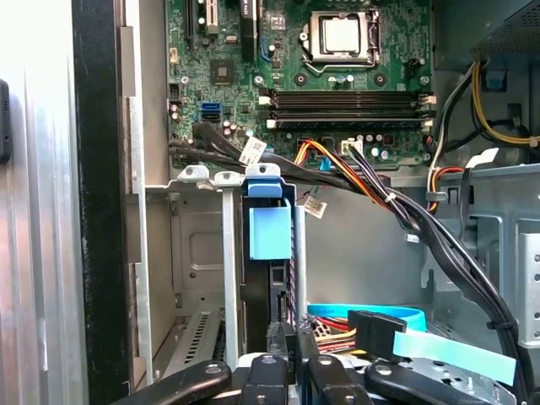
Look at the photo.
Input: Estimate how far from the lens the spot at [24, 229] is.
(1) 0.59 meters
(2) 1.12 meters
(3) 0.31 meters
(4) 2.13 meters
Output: (3)
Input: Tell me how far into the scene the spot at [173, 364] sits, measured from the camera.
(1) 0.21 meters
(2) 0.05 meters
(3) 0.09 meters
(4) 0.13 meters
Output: (1)
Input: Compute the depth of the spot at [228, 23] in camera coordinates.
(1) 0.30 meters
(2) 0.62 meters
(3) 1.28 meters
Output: (1)
